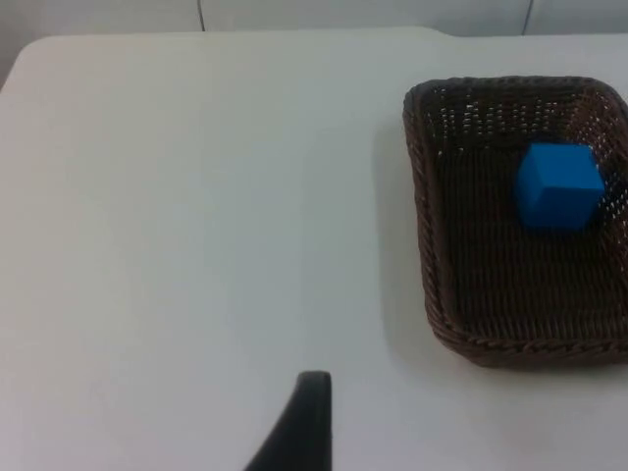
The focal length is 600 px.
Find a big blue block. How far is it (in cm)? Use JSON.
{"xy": [559, 188], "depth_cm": 47.2}
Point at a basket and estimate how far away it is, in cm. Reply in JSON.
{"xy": [517, 296], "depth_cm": 47.2}
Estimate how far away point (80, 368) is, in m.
0.447
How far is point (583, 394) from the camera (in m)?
0.428
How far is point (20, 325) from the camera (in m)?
0.473
